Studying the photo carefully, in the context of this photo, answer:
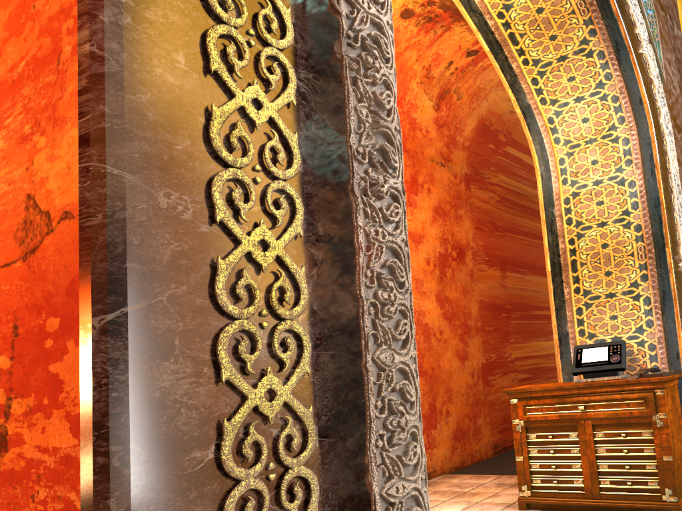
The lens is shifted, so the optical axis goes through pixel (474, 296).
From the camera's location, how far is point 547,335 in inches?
390

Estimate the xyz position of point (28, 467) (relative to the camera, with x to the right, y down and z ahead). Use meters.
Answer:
(-0.88, 0.34, 1.11)

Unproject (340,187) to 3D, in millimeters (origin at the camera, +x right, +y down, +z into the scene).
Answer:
(-383, -299, 1564)

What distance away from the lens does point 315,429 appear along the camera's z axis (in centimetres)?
136

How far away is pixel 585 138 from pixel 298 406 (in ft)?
14.5

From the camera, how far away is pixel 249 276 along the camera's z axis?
49.8 inches

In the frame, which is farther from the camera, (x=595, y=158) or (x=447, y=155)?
(x=447, y=155)

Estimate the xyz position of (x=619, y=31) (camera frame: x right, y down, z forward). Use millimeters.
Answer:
(1094, -2118, 4537)

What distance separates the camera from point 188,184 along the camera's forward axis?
1.19 m

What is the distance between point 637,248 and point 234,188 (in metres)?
4.10

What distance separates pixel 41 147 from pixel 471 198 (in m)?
7.35

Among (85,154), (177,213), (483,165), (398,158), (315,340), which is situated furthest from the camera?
(483,165)

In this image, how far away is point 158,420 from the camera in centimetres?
107

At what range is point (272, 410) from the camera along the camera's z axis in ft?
4.16

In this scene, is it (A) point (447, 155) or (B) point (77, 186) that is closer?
(B) point (77, 186)

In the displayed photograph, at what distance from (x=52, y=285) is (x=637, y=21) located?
4475 mm

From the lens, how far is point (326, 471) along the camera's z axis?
1388 mm

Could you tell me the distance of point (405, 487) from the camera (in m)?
1.45

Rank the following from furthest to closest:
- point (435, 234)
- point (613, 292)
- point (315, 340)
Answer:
point (435, 234)
point (613, 292)
point (315, 340)

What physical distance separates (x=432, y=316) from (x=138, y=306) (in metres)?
6.11

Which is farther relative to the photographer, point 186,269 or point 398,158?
point 398,158

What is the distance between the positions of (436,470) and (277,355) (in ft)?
19.2

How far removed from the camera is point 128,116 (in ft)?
3.62
